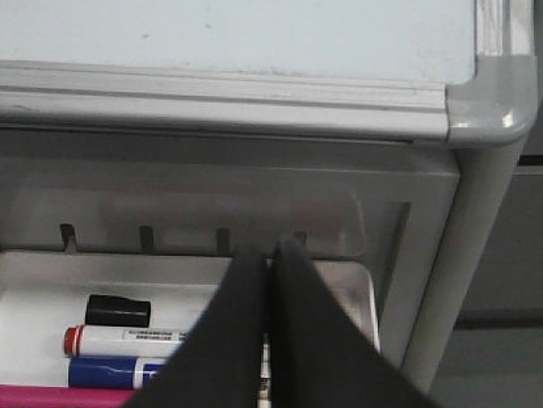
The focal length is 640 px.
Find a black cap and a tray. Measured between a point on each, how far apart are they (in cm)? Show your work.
Black cap: at (120, 308), depth ≈ 33.2 cm
Tray: at (9, 301), depth ≈ 33.0 cm
Offset in the image plane ≈ 5.6 cm
Depth offset = 33.2 − 33.0 = 0.2 cm
Distance = √(offset in the image plane² + depth offset²) = √(5.6² + 0.2²) = 5.6 cm
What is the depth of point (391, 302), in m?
0.350
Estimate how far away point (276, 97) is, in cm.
22.3
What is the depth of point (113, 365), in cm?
30.7
